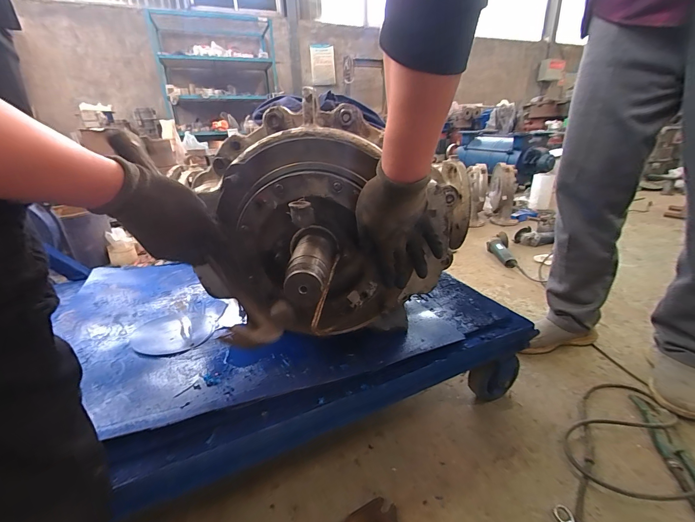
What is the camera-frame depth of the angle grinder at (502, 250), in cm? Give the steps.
Edges: (498, 233), (512, 268)
Real size across the view ≈ 18.3 cm
Size in pixels = sqrt((512 - 498)^2 + (268 - 233)^2) = 38 px
Focal length ≈ 320 px
Distance from the camera = focal length * real size / size in pixels = 320 * 18.3 / 38 = 154.1 cm
